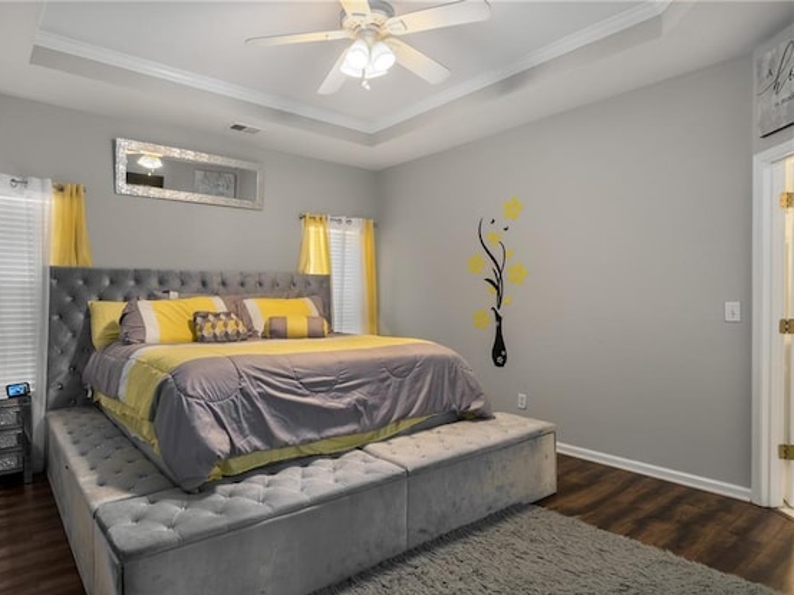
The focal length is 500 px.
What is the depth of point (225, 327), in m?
3.48
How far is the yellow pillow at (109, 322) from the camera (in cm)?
350.6
